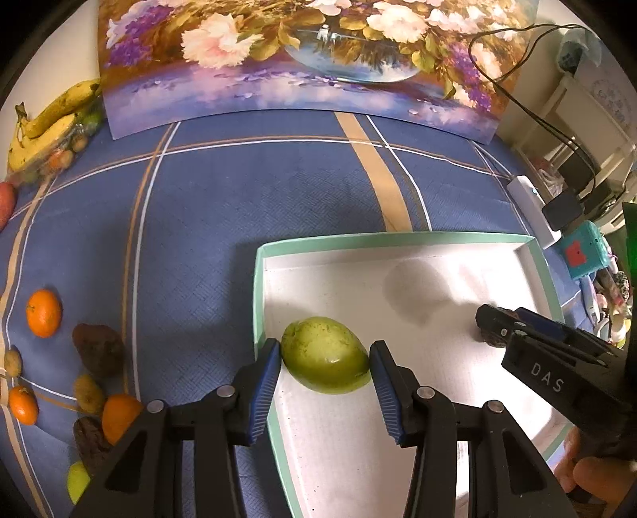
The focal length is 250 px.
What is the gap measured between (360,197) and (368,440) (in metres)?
0.181

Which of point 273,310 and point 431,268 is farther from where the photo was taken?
point 431,268

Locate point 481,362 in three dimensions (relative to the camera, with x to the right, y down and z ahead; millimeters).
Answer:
(129, 68, 160)

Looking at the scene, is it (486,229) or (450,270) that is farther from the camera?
(486,229)

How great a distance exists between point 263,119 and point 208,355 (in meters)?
0.242

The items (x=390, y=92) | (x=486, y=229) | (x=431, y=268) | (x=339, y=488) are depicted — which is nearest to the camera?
(x=339, y=488)

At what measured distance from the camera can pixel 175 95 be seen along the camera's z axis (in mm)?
181

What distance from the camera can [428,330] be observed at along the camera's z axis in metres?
0.163

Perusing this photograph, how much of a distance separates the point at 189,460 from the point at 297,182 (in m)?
0.218

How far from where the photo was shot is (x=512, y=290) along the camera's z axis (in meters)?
0.197

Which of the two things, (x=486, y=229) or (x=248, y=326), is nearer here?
(x=248, y=326)

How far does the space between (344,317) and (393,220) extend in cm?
9.1

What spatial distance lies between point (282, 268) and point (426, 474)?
136 millimetres

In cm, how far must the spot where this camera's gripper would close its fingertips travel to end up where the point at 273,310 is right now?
3.8

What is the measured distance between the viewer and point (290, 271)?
0.520 ft

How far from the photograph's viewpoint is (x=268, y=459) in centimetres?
11.5

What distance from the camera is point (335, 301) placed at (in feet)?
0.519

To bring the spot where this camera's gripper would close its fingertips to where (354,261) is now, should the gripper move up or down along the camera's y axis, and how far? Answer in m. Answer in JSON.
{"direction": "up", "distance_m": 0.047}

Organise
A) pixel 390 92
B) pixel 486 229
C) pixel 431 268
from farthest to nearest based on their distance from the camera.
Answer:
pixel 390 92 → pixel 486 229 → pixel 431 268

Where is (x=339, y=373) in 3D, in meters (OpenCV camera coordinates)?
(0.008, 0.043, 0.106)

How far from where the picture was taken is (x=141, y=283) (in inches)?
5.42

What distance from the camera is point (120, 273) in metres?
0.136

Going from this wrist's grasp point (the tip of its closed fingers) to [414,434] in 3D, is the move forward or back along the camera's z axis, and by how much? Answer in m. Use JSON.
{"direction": "back", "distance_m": 0.068}

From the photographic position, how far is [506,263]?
0.685 feet

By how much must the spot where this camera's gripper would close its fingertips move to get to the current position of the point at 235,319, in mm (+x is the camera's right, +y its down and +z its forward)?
(-53, -10, 13)

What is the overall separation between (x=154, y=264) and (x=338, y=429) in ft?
0.539

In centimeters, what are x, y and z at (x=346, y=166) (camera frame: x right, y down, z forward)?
(2.3, -10.3, 20.6)
